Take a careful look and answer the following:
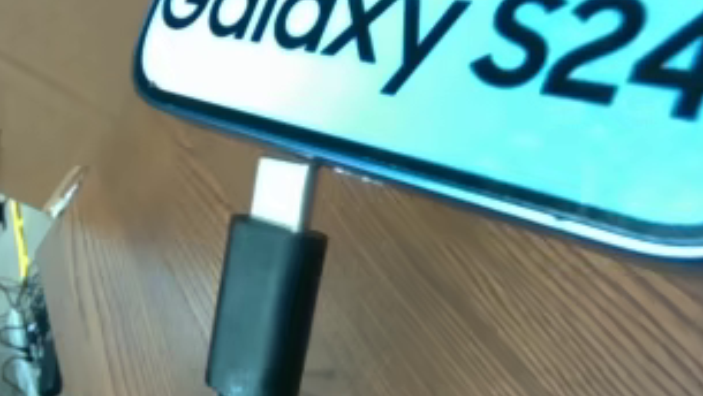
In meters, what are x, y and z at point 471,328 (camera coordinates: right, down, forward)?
(0.063, 0.071, 0.416)

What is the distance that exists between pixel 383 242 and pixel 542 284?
0.118m

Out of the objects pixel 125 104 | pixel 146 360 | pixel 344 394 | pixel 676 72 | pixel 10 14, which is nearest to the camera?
pixel 676 72

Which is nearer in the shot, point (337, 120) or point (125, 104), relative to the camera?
point (337, 120)

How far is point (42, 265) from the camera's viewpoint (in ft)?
2.770

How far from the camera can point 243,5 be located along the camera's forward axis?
8.1 centimetres

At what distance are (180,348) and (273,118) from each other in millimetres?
546

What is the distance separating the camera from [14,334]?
323.2cm

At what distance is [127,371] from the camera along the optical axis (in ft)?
2.057

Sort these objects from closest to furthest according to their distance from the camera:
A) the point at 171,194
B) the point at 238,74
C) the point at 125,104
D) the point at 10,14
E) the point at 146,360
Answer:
the point at 238,74, the point at 146,360, the point at 171,194, the point at 10,14, the point at 125,104

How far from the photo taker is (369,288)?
0.478 metres

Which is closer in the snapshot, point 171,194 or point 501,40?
point 501,40

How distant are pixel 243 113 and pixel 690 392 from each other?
12.22 inches

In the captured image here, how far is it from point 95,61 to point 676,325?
67.0 centimetres

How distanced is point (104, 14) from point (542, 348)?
616mm

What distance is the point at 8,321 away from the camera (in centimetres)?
328.3

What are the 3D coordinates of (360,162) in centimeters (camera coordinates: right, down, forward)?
(0.1, -0.3, 6.7)

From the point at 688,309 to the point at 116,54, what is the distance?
0.665m

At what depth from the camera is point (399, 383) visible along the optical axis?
1.418 ft

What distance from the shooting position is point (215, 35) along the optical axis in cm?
8.2

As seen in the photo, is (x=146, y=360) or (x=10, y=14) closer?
(x=146, y=360)

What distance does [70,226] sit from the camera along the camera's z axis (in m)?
0.833

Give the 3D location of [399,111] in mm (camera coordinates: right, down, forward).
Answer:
(4, -7, 66)
